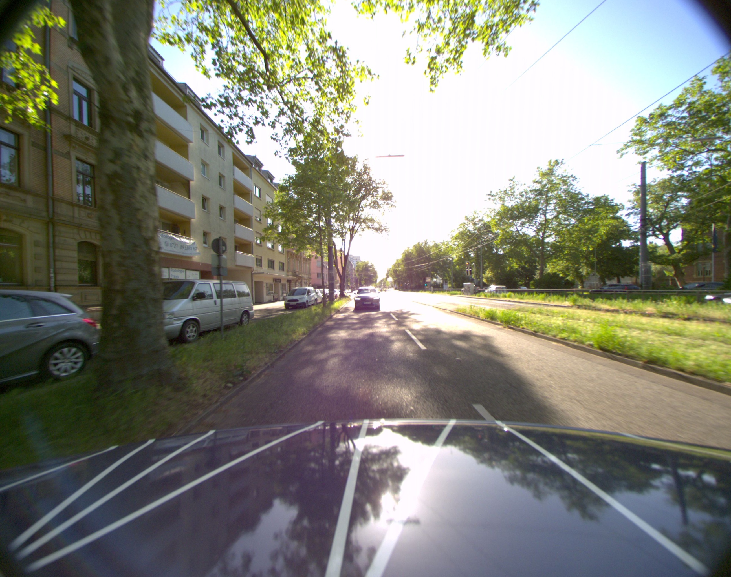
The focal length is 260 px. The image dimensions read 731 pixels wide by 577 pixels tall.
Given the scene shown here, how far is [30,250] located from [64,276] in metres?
1.39

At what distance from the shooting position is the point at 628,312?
1143 centimetres

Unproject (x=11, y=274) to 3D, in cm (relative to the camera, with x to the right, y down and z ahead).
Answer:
(-1455, -69, 1052)

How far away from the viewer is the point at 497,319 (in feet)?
32.7

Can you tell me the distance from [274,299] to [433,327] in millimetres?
28051

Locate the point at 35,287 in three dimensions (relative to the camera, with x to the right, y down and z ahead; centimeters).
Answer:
(-1302, -14, 1009)

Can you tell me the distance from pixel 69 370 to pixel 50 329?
2.46 feet

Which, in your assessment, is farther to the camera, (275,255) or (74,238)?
(275,255)

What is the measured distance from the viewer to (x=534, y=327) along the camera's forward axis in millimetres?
7861

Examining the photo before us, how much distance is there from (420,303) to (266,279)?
19.7m

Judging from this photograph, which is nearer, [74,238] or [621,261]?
[74,238]

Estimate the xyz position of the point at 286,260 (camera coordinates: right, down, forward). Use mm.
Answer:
(-12306, -4710, 39533)

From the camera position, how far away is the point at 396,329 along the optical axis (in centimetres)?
1008

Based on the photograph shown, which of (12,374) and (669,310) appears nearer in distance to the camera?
(12,374)

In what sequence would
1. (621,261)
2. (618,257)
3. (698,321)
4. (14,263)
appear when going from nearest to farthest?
(698,321) < (14,263) < (618,257) < (621,261)

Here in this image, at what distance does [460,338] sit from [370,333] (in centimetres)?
315

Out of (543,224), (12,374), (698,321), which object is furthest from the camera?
(543,224)

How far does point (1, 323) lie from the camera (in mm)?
4102

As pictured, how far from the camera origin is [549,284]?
33030 mm

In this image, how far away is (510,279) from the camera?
141 ft

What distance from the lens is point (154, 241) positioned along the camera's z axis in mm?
15247

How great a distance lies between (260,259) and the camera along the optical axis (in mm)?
31699

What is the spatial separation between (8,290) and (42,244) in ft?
7.02
